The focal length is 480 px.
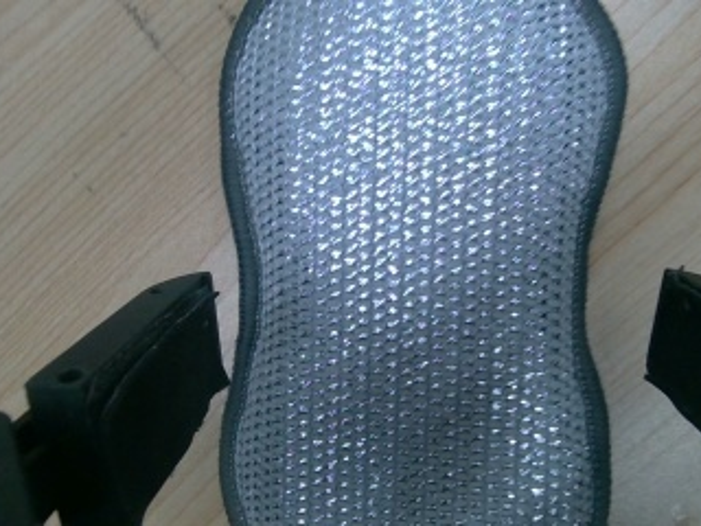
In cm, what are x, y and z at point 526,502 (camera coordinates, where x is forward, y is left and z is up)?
(10.0, -3.8, -5.2)

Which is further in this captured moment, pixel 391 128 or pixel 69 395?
pixel 391 128

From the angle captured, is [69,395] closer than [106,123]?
Yes

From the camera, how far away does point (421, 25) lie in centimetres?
10.0

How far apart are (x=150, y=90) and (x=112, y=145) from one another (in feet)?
0.065

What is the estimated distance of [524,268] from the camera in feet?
0.330

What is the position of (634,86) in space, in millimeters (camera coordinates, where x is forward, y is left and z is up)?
(119, -75, 46)

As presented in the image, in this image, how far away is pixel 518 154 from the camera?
0.328 feet

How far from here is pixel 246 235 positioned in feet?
0.356

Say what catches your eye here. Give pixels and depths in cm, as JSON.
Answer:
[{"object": "sponge", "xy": [417, 220], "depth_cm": 10.2}]

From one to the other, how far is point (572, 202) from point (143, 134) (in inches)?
4.76

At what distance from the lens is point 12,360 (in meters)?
0.156

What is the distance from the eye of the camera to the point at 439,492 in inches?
4.06

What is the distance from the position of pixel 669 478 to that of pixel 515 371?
0.206 feet

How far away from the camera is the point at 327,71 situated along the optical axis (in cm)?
10.3

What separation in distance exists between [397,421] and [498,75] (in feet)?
0.256

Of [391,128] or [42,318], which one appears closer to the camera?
[391,128]

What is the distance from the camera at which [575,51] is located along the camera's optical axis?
9.9 cm
